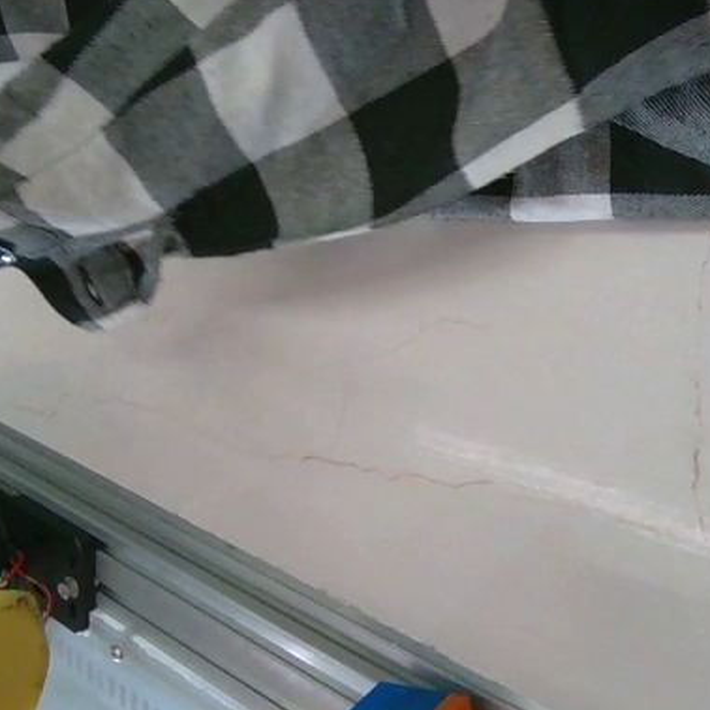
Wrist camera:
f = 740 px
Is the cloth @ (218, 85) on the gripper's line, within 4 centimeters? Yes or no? no
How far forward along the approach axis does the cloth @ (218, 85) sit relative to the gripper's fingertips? 7.2 inches from the fingertips.
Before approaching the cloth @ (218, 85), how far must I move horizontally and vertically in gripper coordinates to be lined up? It's 2.4 inches to the left and 1.8 inches up.
